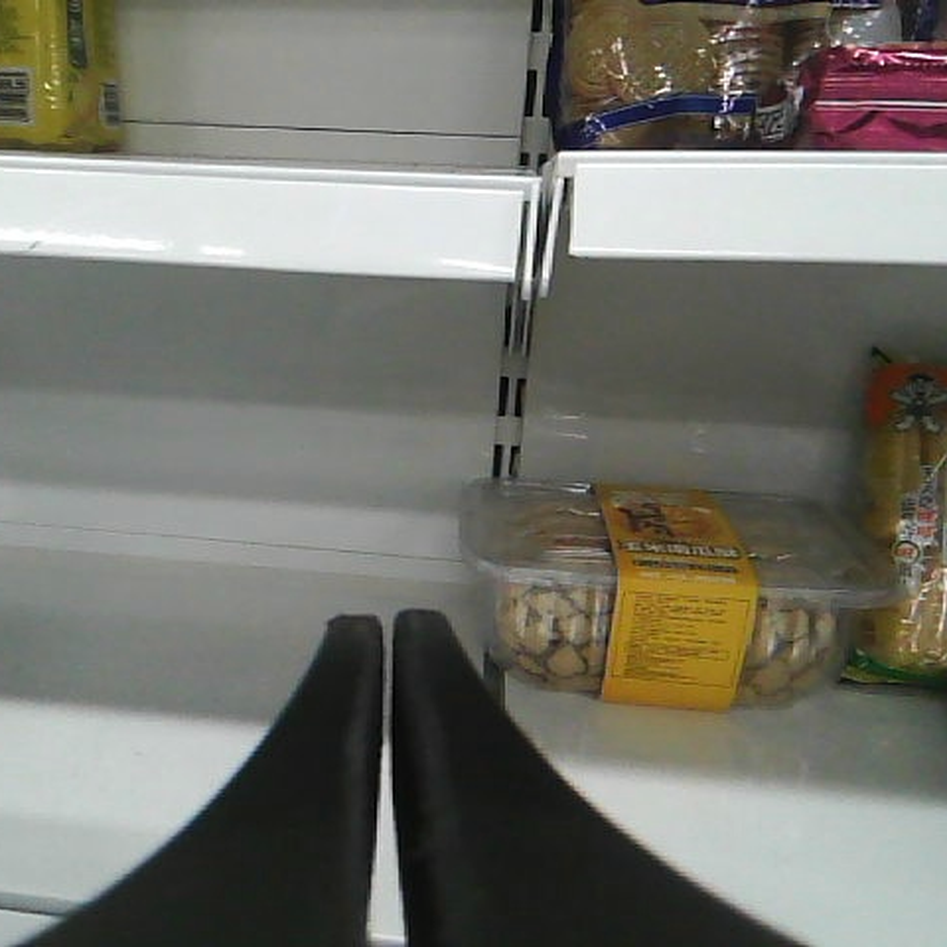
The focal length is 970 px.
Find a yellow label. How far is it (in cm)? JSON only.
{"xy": [687, 592], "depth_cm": 53.6}
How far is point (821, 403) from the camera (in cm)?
65.4
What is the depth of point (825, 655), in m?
0.565
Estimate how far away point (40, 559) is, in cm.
74.3
